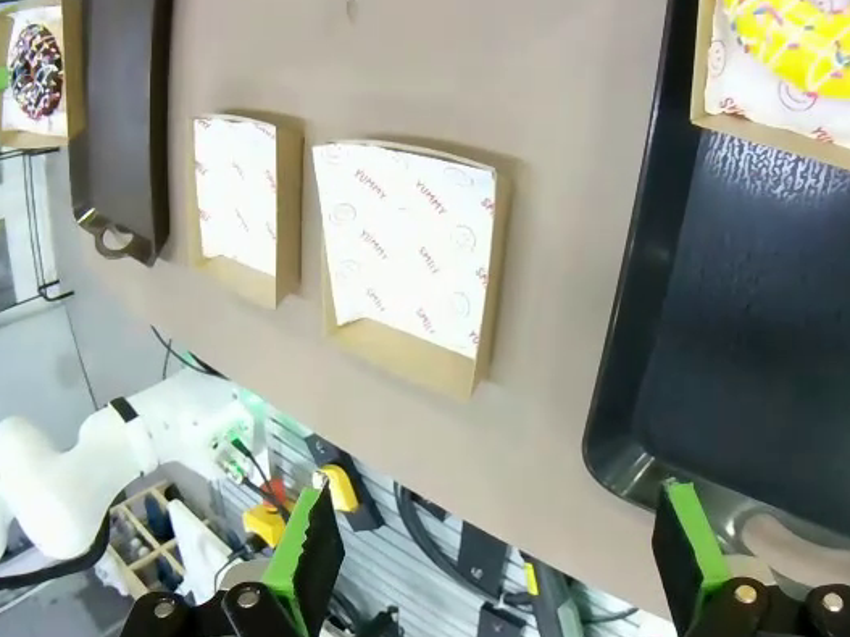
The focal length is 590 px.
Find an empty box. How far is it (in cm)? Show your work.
Location: (416, 363)
Edge pixels: (405, 378), (411, 146)
Size in pixels = √((411 - 405)² + (378 - 146)²) = 232 px
Actual size ≈ 15.2 cm
Depth = focal length × actual size / size in pixels = 590 × 15.2 / 232 = 38.7 cm
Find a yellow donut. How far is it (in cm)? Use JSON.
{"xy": [825, 4], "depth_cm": 17.6}
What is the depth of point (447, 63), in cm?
32.2
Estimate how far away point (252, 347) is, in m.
0.53
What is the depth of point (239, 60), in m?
0.42
